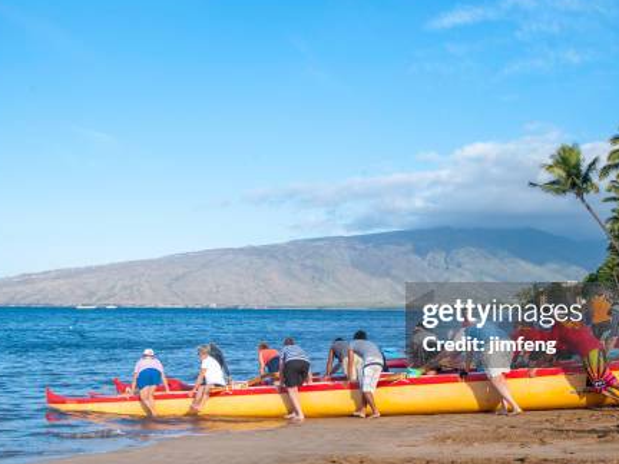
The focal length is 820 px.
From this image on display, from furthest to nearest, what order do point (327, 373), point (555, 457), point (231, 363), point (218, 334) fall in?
1. point (218, 334)
2. point (231, 363)
3. point (327, 373)
4. point (555, 457)

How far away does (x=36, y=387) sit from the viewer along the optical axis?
22147mm

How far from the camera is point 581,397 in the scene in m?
13.2

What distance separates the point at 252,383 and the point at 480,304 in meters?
4.53

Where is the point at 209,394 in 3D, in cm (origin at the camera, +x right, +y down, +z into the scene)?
(-182, 298, 1500)

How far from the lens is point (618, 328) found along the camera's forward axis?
13356mm

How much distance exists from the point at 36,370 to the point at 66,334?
37.4m

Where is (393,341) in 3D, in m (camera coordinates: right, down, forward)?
(5.73, 7.49, 55.74)

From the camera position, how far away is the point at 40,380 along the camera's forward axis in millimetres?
24412

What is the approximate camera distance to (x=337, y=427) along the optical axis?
12773mm

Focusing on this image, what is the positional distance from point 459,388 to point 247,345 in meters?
36.1

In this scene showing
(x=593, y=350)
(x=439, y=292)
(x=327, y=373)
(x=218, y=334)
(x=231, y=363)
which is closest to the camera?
(x=593, y=350)

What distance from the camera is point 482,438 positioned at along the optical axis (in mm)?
10405

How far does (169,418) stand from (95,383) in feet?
32.6

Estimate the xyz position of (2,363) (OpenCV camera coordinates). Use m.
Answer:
(-11.87, 5.06, 31.84)

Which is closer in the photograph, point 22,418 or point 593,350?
point 593,350

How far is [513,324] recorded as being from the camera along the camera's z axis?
14.2 metres

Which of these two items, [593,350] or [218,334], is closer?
[593,350]

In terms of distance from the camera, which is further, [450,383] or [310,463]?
[450,383]

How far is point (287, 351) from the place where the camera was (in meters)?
14.4

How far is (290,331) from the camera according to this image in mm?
78787

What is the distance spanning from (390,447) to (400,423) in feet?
8.81

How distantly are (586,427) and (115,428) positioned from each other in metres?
7.61
